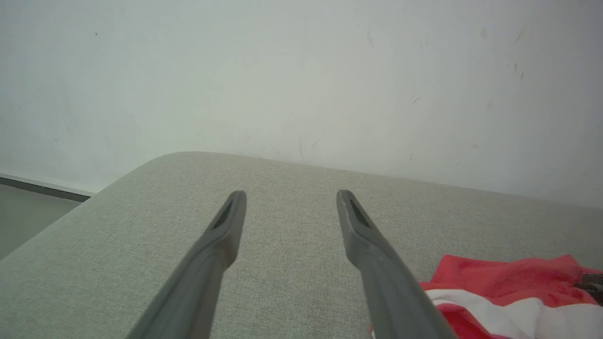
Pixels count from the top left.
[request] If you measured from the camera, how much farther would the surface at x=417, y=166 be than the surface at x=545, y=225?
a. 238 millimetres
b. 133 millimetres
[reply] a. 238 millimetres
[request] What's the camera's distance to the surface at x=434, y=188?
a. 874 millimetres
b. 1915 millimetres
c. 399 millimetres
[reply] c. 399 millimetres
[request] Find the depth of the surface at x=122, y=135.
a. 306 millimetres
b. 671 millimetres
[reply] b. 671 millimetres
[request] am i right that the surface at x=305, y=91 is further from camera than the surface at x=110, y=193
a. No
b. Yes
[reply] b. Yes
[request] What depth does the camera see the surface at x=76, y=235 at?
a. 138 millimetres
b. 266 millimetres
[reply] b. 266 millimetres
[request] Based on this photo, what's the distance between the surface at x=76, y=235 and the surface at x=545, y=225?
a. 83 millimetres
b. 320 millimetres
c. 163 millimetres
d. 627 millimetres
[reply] d. 627 millimetres
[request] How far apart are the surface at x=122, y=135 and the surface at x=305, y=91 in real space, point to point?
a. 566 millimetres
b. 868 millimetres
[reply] a. 566 millimetres
